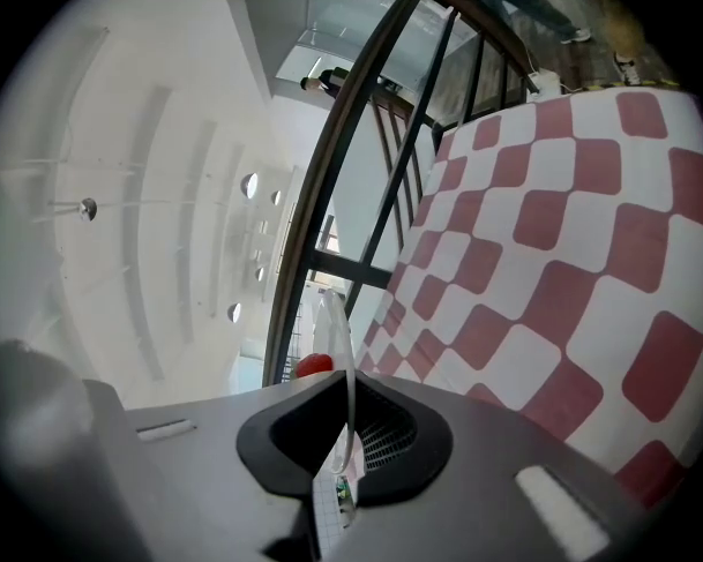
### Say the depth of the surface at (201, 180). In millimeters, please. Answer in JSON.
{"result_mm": 2551}

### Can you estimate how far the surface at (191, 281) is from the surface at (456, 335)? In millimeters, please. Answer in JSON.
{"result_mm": 4846}

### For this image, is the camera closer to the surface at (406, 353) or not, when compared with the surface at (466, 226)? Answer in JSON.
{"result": false}

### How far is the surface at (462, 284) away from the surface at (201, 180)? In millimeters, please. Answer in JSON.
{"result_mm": 4389}

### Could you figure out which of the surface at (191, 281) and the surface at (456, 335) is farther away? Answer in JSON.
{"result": "surface at (191, 281)"}

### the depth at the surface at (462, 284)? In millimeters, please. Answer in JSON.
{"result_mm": 261}

